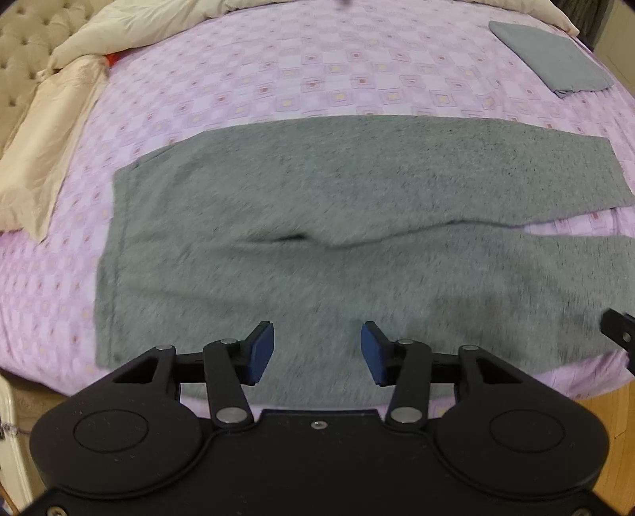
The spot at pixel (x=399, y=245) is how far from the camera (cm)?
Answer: 28.8 centimetres.
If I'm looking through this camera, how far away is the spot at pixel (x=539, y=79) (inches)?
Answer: I'd say 14.1 inches.
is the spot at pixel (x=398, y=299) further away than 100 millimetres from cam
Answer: yes
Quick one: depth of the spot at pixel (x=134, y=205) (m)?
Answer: Roughly 0.355 metres.
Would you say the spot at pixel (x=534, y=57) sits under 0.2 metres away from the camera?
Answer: no
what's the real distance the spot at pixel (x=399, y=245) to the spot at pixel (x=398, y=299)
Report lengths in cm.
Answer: Approximately 5.4 centimetres.
